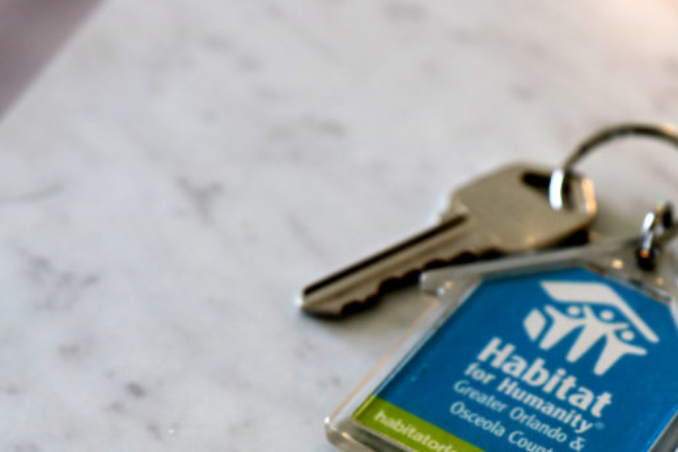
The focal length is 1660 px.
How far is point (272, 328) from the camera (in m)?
0.260
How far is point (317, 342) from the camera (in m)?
0.258
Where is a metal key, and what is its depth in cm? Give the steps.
Pixel: (462, 237)
Edges: (301, 305), (589, 184)
Size in the image = √((589 − 301)² + (305 − 184)²) = 312 px
Physical size ≈ 5.1 cm
Distance from the camera = focal length × physical size ÷ size in the image = 1660 × 5.1 ÷ 312 = 27.1 cm
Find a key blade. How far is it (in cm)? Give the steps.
Pixel: (393, 269)
Edges: (301, 308), (473, 232)
Size in the image = √((473 − 301)² + (308 − 232)²) = 188 px
Physical size ≈ 3.0 cm
Distance from the camera = focal length × physical size ÷ size in the image = 1660 × 3.0 ÷ 188 = 26.5 cm
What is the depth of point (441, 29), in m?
0.313
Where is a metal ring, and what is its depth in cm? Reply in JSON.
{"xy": [640, 132], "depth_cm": 27.6}
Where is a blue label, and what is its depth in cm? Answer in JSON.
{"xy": [550, 380], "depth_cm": 24.2}
